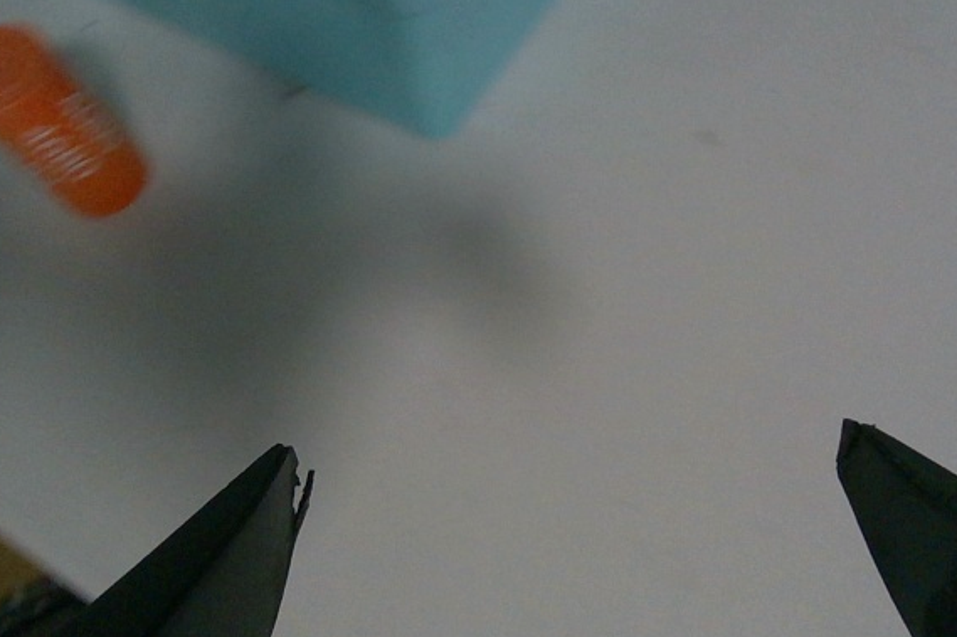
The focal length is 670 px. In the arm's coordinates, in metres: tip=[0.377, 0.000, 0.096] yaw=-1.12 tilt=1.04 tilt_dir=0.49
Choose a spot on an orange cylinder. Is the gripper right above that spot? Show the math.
Orange cylinder: at (9, 83)
Going straight down, the gripper lands at: (528, 591)
Offset right in the picture ≈ -0.224 m
Offset up in the picture ≈ 0.192 m
Picture right, in the arm's axes = (cos(yaw), sin(yaw)) = (cos(-1.12), sin(-1.12)) = (0.436, -0.900)
Picture up, in the arm's axes = (-sin(yaw), cos(yaw)) = (0.900, 0.436)
Move = offset right * picture right + offset up * picture up = -0.224 * (0.436, -0.900) + 0.192 * (0.900, 0.436) = (0.075, 0.285) m
Target = tip + move = (0.377, 0.000) + (0.075, 0.285) = (0.452, 0.285) m
Distance to move = sqrt(0.075^2 + 0.285^2) = 0.295 m
Lined up (within 0.02 m)? 0.295 >= 0.02, so no
